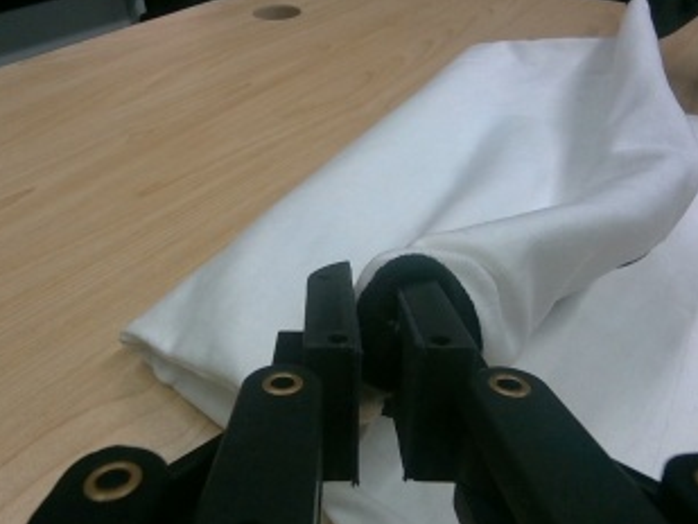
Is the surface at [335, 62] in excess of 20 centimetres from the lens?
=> yes
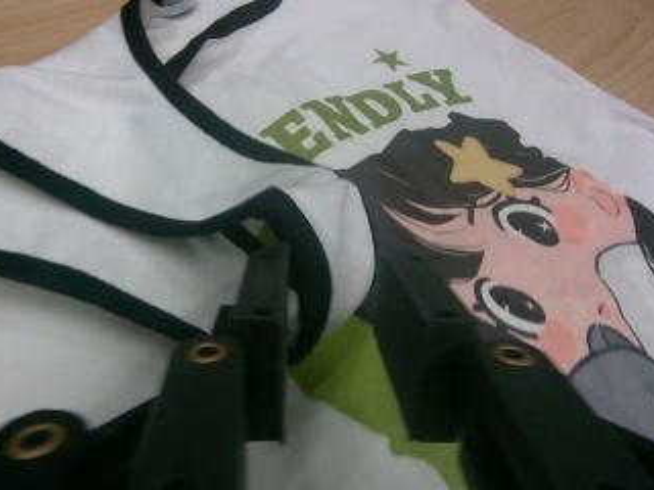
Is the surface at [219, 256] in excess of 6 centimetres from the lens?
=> yes
